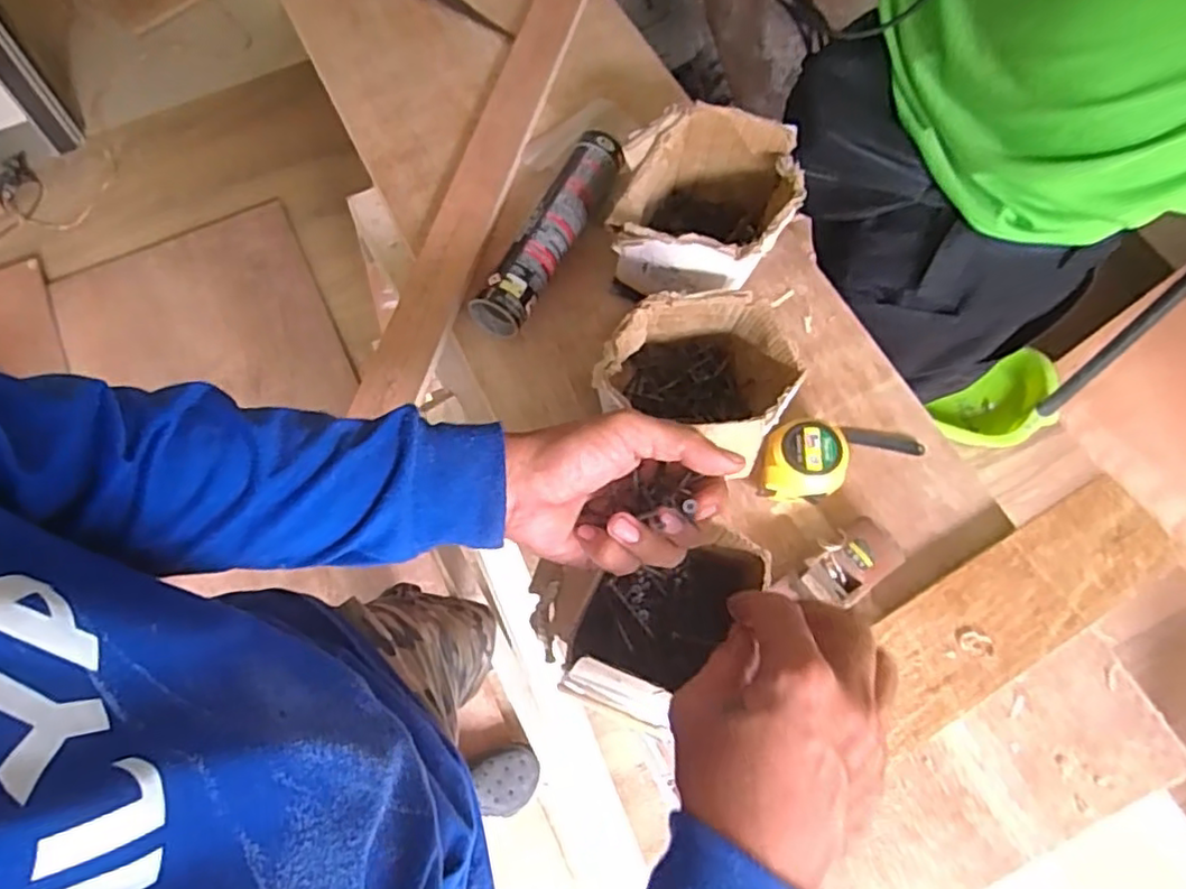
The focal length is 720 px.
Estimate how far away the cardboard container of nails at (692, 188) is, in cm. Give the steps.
Edge pixels: (616, 200), (804, 199)
True size ≈ 15.8 cm
Size in the image = √((804 - 616)² + (200 - 199)²) = 188 px
Depth = focal length · true size / size in the image = 720 · 15.8 / 188 = 60.5 cm
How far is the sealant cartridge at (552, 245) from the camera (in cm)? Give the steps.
Edge pixels: (613, 136), (484, 329)
True size ≈ 21.1 cm
Size in the image = √((613 - 484)² + (329 - 136)²) = 232 px
Depth = focal length · true size / size in the image = 720 · 21.1 / 232 = 65.5 cm
